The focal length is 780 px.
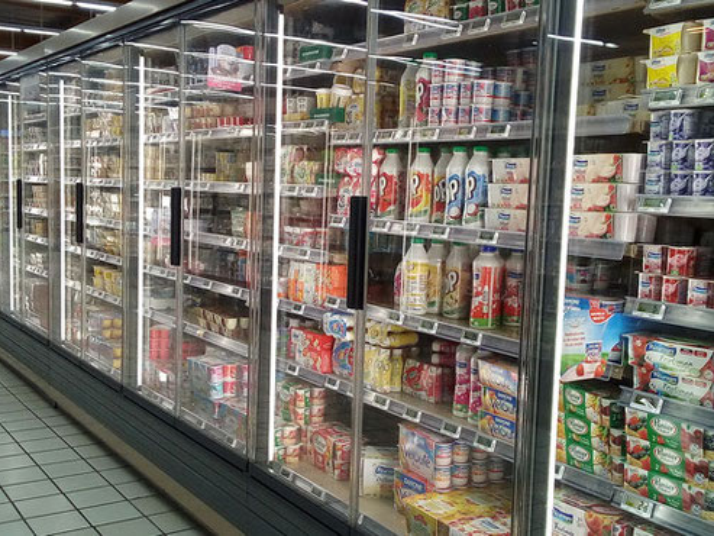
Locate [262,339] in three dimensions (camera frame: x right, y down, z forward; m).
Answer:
(-0.40, 0.31, 3.35)

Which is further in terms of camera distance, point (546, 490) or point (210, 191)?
point (210, 191)

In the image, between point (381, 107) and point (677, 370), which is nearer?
point (677, 370)

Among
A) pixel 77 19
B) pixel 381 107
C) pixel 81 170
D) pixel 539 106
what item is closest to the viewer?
pixel 539 106

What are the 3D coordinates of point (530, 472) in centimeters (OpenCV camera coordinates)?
(46, 54, 208)

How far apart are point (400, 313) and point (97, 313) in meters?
3.30

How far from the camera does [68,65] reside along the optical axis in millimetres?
5488

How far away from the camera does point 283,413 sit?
3549 millimetres

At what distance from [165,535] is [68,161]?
10.5 feet

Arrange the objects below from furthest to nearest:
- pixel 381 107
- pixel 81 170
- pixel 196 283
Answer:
pixel 81 170 → pixel 196 283 → pixel 381 107

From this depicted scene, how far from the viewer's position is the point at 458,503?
2.60 m

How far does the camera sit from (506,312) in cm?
255

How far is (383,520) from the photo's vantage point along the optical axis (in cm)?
274

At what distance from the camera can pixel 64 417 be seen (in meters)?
5.39

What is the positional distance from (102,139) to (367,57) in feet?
9.30

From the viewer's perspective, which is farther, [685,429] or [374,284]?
[374,284]

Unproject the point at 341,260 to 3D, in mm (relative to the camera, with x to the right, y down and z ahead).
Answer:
(-66, -33, 3229)

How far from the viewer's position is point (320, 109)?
129 inches

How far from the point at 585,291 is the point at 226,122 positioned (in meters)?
2.43

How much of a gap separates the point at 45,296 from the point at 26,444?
1827 millimetres

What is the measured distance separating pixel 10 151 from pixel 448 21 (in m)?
5.62

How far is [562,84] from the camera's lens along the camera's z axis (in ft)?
6.55

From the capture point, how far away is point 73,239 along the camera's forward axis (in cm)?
576
